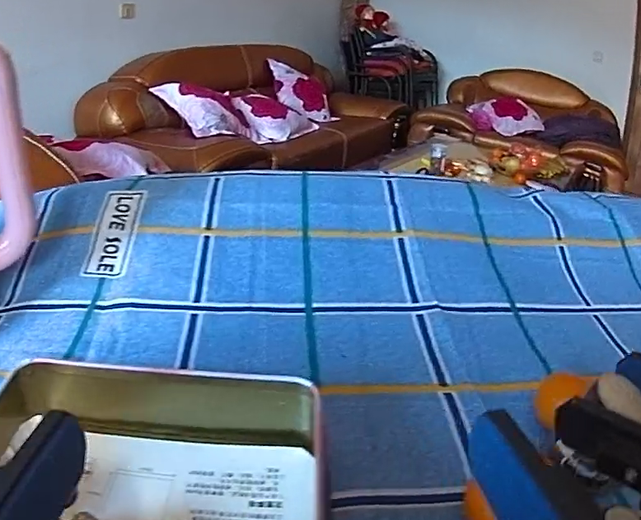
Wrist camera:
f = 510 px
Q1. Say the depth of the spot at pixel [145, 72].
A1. I'd say 237.1 centimeters.

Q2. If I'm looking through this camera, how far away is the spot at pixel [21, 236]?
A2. The spot at pixel [21, 236] sits about 29.7 centimeters away.

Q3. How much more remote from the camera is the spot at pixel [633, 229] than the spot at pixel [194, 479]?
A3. Looks like 22.5 centimeters.

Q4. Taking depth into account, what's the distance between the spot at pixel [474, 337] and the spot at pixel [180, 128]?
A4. roughly 213.9 centimeters

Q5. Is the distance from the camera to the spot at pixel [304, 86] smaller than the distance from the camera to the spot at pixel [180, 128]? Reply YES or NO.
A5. NO.

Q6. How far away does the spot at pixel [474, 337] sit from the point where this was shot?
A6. Roughly 33.0 centimeters.

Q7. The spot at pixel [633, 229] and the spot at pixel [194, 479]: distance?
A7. Around 45.8 centimeters, point to point.

